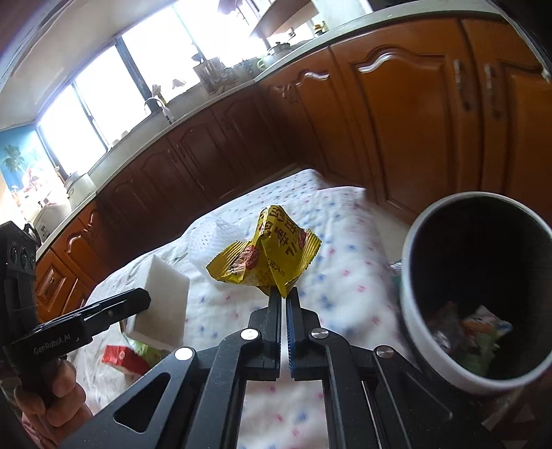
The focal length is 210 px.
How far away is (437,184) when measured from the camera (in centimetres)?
45.9

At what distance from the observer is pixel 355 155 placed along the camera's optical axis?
2.560ft

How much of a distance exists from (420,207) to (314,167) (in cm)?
78.6

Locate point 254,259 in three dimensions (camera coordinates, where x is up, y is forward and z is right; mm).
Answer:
(-13, 125, -15)

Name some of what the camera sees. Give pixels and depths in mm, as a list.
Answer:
- white bin (414,328): 119 mm
- crumpled yellow snack wrapper (269,256): 121 mm
- red packet (119,356): 182 mm

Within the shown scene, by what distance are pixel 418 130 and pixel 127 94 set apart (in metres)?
2.312

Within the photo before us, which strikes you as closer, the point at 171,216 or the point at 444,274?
the point at 444,274

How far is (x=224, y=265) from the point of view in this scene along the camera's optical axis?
0.443 feet

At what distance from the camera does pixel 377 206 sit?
2.920 ft

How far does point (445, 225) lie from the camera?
174 mm

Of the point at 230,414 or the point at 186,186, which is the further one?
the point at 186,186

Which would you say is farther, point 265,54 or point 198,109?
point 265,54

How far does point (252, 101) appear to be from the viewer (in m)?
1.219

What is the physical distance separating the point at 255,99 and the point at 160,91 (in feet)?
3.141

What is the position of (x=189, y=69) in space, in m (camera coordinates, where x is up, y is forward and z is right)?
(1.484, 1.317, -0.802)

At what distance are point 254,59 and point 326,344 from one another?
197.3cm

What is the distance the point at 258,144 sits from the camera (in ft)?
4.580

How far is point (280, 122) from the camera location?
1.271 metres
